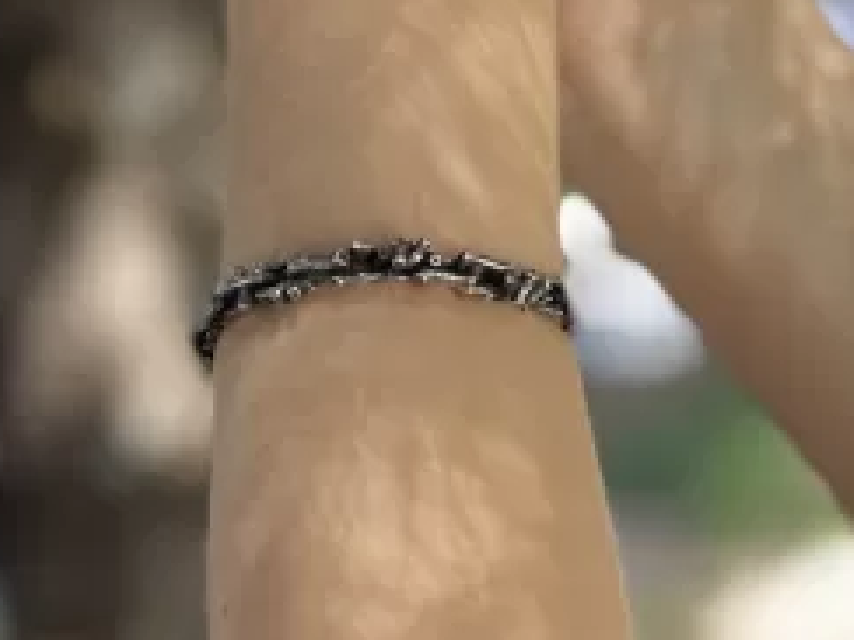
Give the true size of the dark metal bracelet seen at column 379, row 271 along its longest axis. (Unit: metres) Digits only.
0.060
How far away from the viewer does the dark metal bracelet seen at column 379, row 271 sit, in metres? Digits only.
0.508
